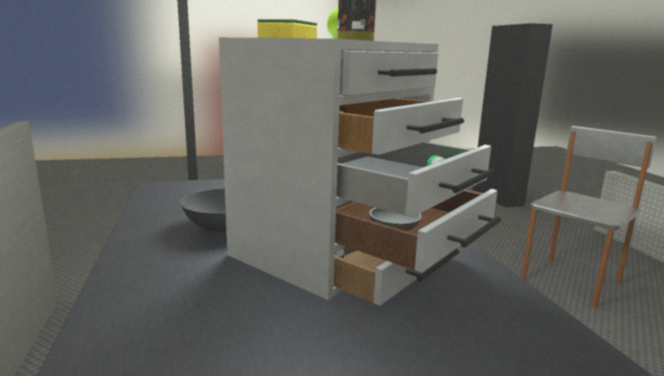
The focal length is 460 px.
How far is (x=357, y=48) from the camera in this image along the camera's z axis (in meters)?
0.702

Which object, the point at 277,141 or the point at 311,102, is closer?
the point at 311,102

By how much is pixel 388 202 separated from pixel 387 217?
18.0cm

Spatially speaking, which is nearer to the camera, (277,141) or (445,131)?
(277,141)

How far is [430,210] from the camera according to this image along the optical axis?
0.931 meters

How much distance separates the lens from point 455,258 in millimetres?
948

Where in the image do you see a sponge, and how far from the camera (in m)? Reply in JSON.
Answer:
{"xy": [286, 28], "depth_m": 0.781}

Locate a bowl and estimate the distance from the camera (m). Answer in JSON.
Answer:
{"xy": [394, 218], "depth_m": 0.861}

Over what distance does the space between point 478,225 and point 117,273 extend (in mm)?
656

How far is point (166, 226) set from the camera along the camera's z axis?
1.066 metres

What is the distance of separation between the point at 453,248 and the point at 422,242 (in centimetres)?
11.4

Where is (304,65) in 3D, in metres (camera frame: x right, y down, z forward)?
(-0.041, -0.186, 0.702)

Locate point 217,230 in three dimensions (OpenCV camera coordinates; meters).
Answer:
(-0.254, 0.095, 1.031)

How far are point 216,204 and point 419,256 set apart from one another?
628 millimetres

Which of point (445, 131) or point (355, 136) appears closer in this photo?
point (355, 136)

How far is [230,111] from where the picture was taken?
2.735 ft

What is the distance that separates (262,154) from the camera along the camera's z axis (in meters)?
0.805

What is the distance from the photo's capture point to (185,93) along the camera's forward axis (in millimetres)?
2730

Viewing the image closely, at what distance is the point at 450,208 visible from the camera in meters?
0.921
